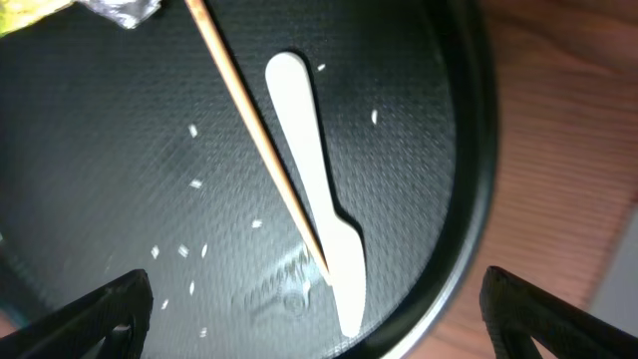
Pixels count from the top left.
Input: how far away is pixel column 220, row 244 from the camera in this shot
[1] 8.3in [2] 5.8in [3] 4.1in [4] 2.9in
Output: 1
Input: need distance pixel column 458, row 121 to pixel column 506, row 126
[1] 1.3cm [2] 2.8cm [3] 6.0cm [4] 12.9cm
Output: 2
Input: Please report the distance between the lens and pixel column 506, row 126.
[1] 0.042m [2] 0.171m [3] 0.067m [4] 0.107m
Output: 2
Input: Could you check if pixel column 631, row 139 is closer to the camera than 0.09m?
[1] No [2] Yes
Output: 1
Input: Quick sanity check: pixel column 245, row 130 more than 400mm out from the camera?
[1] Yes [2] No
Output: 2
